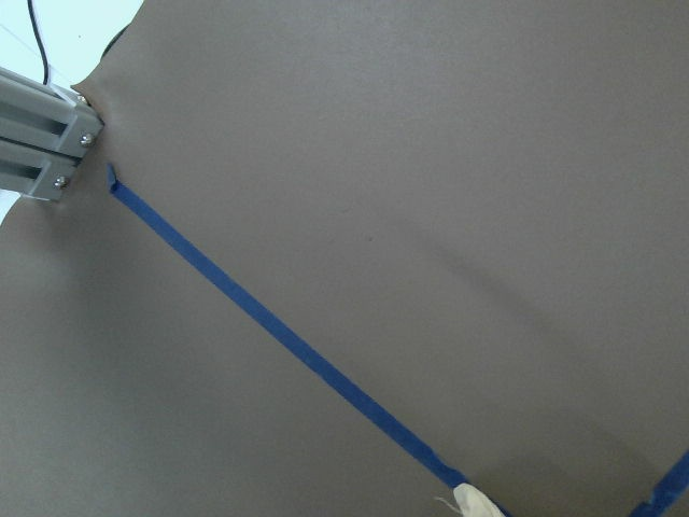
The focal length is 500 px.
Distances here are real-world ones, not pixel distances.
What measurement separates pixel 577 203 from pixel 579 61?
0.07 meters

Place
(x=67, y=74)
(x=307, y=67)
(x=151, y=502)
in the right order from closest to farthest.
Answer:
1. (x=307, y=67)
2. (x=151, y=502)
3. (x=67, y=74)

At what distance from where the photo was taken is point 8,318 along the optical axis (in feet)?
1.14

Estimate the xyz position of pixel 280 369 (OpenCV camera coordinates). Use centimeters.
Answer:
(-3.8, 6.5, 28.8)

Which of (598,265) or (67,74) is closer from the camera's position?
(598,265)

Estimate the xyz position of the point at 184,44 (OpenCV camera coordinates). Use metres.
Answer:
(-0.101, -0.133, 0.313)

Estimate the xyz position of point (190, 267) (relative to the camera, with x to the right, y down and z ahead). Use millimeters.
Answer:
(-96, 7, 307)

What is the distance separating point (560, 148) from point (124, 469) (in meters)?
0.32

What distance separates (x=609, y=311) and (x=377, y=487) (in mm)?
151

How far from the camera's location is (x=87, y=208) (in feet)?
1.08

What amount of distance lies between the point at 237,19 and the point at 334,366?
216 mm

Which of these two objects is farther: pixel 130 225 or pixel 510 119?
pixel 130 225

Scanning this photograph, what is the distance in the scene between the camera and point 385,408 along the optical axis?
270mm

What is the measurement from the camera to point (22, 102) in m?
0.27

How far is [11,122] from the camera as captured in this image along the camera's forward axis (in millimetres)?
269

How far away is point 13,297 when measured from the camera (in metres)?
0.34

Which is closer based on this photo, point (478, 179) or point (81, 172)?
point (478, 179)

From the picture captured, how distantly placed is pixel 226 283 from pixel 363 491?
0.14 metres

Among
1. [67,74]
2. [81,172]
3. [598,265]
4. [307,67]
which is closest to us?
[598,265]

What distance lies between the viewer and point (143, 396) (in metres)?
0.31

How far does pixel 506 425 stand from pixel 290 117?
0.21m

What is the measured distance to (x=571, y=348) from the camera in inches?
9.60

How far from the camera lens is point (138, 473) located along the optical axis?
0.31 metres
